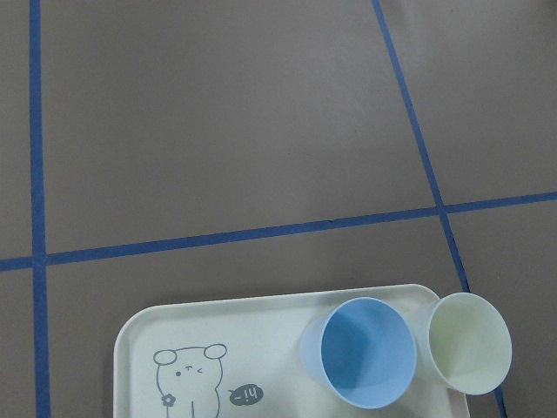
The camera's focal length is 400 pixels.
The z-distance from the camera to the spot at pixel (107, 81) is 40.2cm.
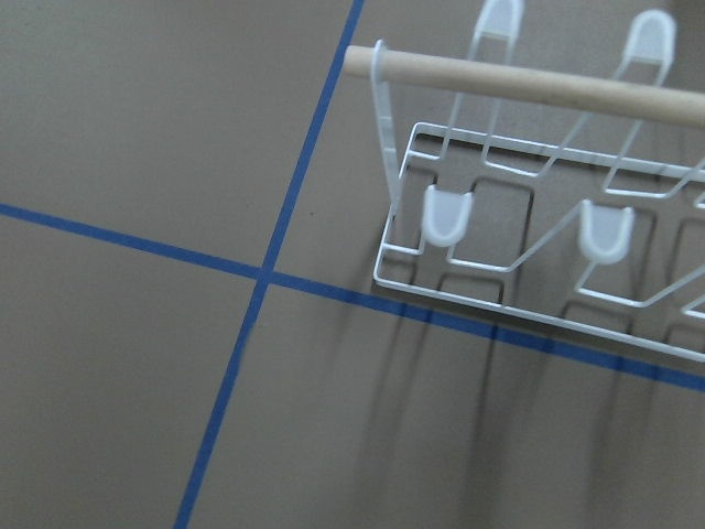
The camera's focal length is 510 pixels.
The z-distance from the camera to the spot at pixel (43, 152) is 45.3cm.
